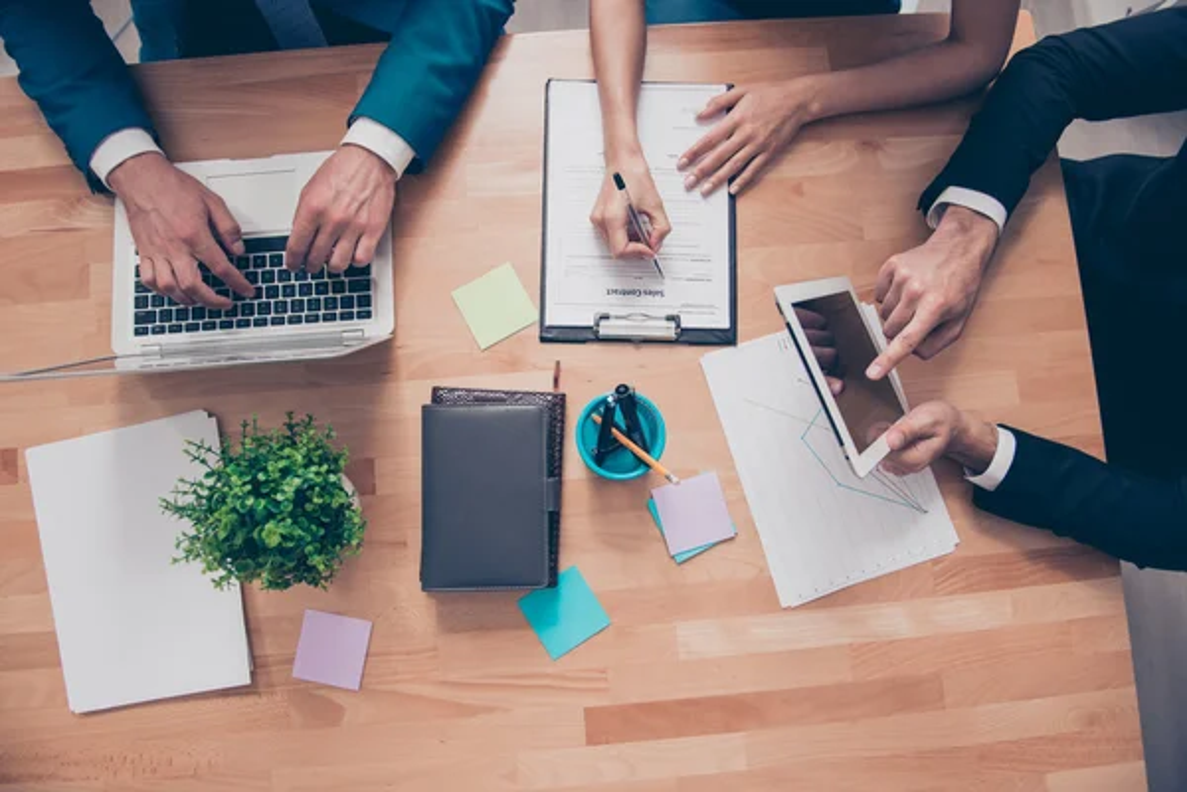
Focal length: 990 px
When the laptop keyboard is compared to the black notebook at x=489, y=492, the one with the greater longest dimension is the laptop keyboard.
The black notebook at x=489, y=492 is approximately 14.4 cm in width.
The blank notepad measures 20.8 cm across.
